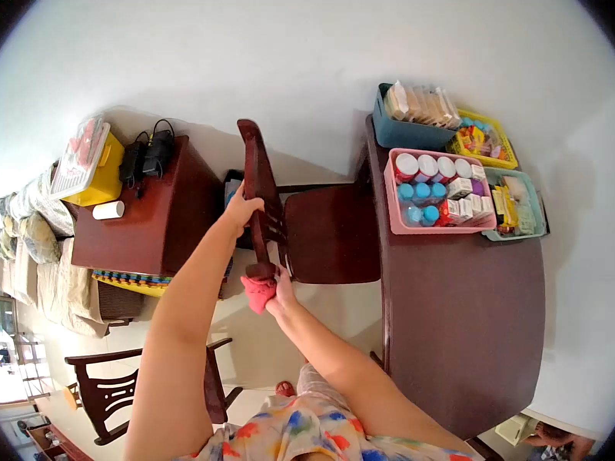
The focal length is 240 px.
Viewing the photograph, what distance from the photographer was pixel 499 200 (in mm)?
584

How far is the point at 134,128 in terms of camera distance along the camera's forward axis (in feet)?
2.329

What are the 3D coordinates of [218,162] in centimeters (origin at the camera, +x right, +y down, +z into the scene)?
(-42.6, -32.5, 104.0)

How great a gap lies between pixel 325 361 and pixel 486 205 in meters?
0.614

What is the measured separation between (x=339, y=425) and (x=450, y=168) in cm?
68.4

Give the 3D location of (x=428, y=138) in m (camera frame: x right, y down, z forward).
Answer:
(0.409, -0.315, 0.679)

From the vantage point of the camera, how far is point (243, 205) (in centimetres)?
47.7

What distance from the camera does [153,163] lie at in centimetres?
71.6

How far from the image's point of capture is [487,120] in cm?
66.1

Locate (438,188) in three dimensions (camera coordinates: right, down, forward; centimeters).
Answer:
(38.9, -12.6, 61.8)

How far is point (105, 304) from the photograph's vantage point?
892mm

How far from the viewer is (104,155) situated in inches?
23.73

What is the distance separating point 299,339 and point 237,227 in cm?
25.4

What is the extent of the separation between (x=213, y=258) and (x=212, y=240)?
0.110 ft

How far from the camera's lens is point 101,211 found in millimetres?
703

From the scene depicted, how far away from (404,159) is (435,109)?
0.215m

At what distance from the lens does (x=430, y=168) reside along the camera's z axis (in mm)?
585
